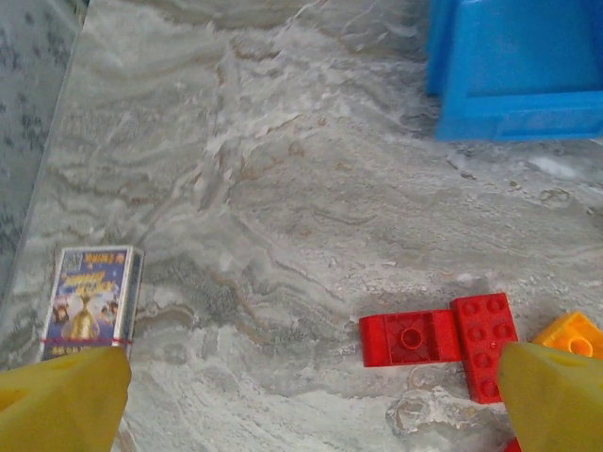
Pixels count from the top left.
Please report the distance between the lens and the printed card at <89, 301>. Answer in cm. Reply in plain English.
The camera is 27.0 centimetres from the printed card at <89, 301>.
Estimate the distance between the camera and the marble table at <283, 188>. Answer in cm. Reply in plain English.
Looks like 30.2 centimetres.
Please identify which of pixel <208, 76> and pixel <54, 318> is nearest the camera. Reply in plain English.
Pixel <54, 318>, by the look of it.
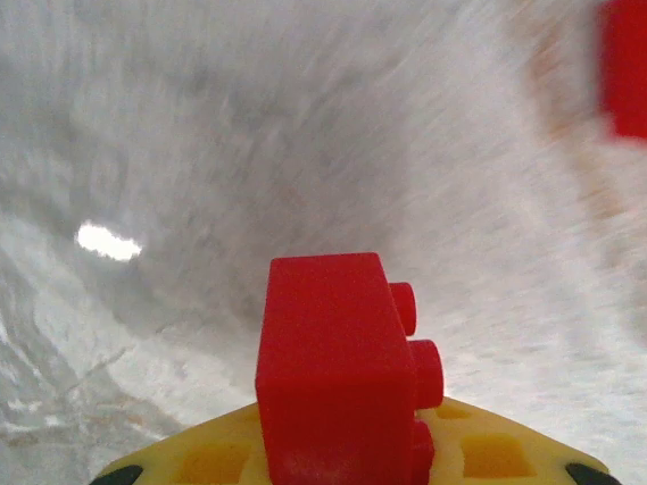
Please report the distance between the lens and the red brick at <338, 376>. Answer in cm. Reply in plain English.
The camera is 5.2 centimetres from the red brick at <338, 376>.
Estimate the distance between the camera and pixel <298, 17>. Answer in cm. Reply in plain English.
Looks like 9.3 centimetres.
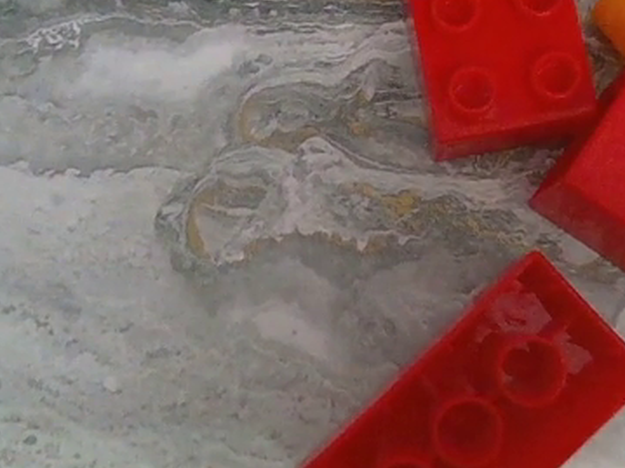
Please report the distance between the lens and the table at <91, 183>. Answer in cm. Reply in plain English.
The camera is 15.6 centimetres from the table at <91, 183>.
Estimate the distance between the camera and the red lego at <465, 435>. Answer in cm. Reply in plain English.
Looks like 12.4 centimetres.
